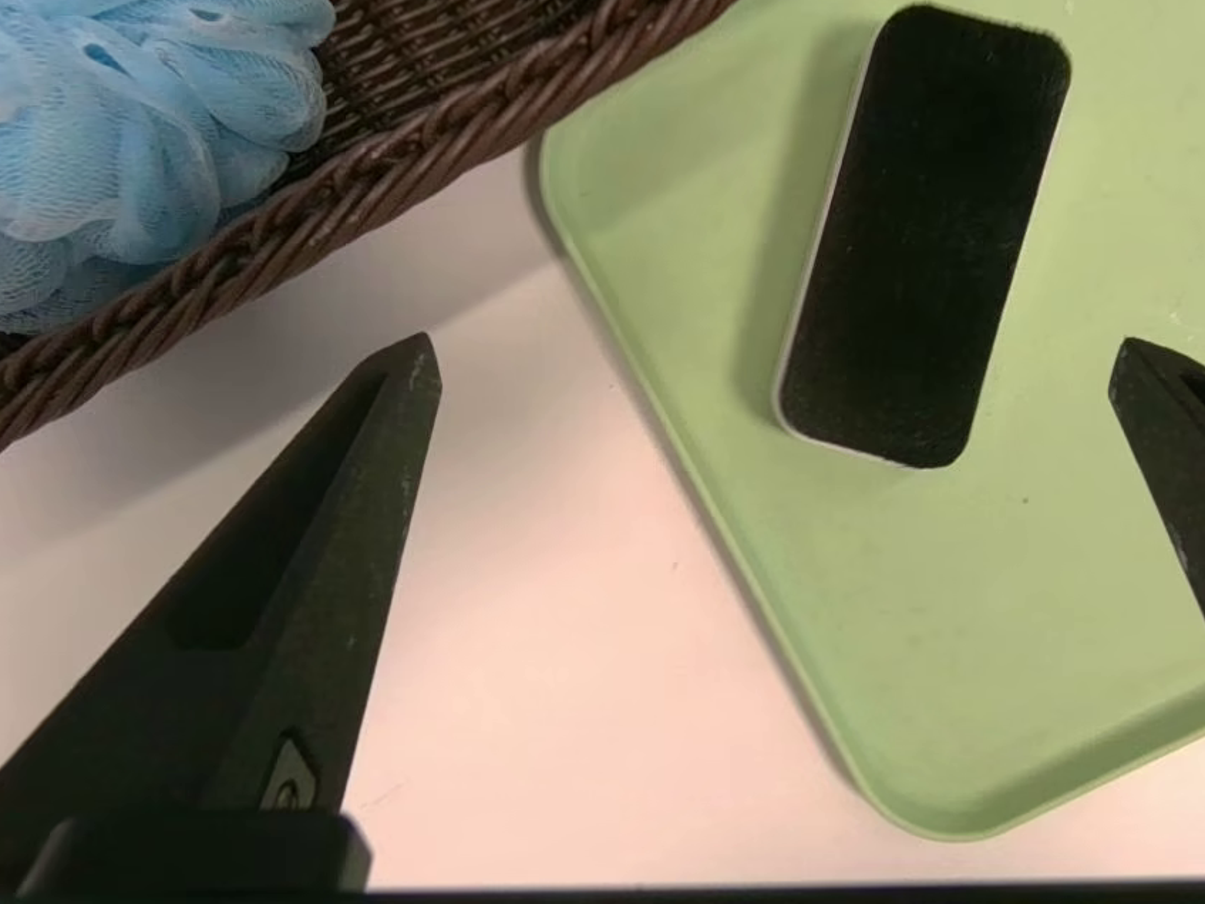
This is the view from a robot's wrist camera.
<question>Estimate the real-world distance between the block @ x=922, y=237 and the light-blue bath pouf @ x=13, y=93. I need it in cm. No need to be exact.</question>
<answer>approximately 22 cm</answer>
<question>I'd like the real length of the block, please. I need it in cm. No need to be exact.</question>
<answer>approximately 13 cm</answer>
<question>I'd like to know the width of the block. I need it in cm. No need to be exact.</question>
<answer>approximately 6 cm</answer>
